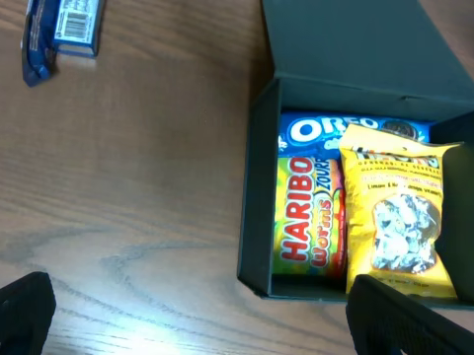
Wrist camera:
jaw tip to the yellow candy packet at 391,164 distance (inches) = 10.9
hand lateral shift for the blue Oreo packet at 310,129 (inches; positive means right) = 4.2
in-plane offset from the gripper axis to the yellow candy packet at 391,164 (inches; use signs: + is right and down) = 7.1, 1.9
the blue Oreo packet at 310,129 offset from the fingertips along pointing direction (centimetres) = 22.1
